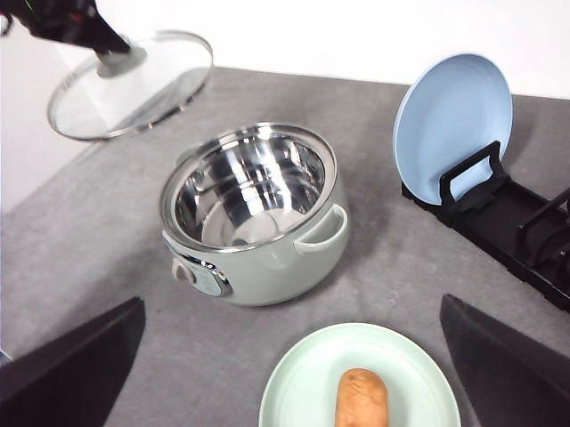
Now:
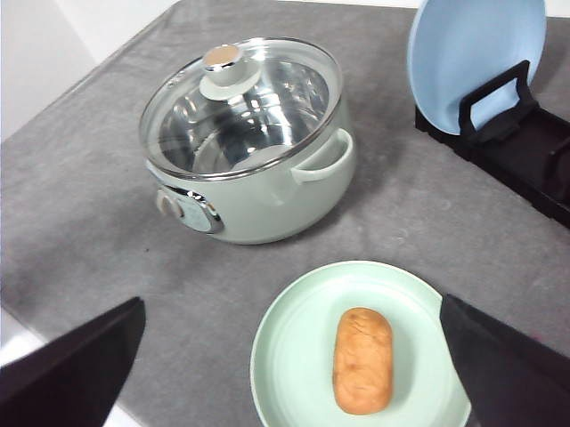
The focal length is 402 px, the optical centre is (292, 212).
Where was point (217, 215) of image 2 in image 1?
[226, 280]
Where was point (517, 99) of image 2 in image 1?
[491, 172]
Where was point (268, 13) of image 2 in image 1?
[267, 85]
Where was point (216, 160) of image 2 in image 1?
[224, 226]
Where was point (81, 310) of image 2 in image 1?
hidden
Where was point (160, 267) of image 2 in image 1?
[171, 327]
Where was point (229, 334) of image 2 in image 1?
[237, 393]
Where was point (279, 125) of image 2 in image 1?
[280, 193]
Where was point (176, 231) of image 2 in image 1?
[185, 293]
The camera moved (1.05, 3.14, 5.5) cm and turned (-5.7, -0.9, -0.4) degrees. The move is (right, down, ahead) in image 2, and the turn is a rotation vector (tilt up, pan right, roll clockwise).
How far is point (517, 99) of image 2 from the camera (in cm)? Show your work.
Same point in image 1: (491, 172)
Lens distortion: small
Corrected for the turn = (491, 172) rotated by (5.7, 0.9, 0.4) degrees = (502, 132)
Disparity in y = 132 − 99 = 33 px
Pixels from centre = 132 − 212 = -80 px
Depth = (focal length × move down − pixels from centre × move ahead) ÷ disparity = (402 × 3.14 − (-80) × 5.5) ÷ 33 = (1262.28 − (-440)) ÷ 33 = 1702.28 ÷ 33 = 51.6 cm
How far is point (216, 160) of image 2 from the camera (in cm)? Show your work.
Same point in image 1: (224, 226)
Lens distortion: small
Corrected for the turn = (224, 226) rotated by (5.7, 0.9, 0.4) degrees = (230, 186)
Disparity in y = 186 − 160 = 26 px
Pixels from centre = 186 − 212 = -26 px
Depth = (focal length × move down − pixels from centre × move ahead) ÷ disparity = (402 × 3.14 − (-26) × 5.5) ÷ 26 = (1262.28 − (-143)) ÷ 26 = 1405.28 ÷ 26 = 54.0 cm
